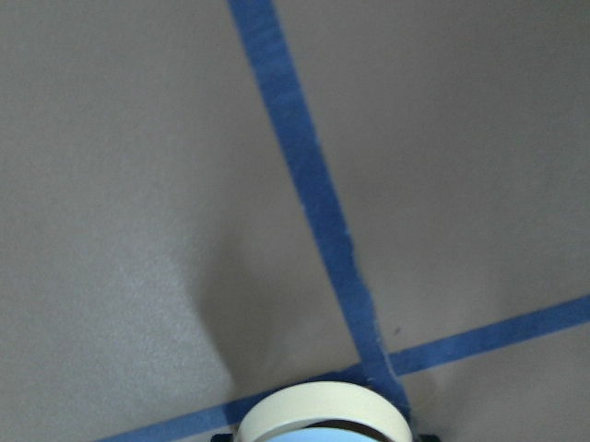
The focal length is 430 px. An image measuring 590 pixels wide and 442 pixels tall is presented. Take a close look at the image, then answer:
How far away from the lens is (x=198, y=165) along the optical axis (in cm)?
14.2

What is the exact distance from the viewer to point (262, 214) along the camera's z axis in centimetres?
14.5

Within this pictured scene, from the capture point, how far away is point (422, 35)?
13.0 centimetres

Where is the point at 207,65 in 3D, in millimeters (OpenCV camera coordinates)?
(-27, -49, 134)

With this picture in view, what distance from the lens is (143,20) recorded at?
0.130 metres

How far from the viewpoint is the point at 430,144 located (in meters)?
0.138

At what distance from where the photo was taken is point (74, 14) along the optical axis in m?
0.129

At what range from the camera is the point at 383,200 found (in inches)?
5.63

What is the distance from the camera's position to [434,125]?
137 millimetres

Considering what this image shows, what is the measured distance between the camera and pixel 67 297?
0.159 metres
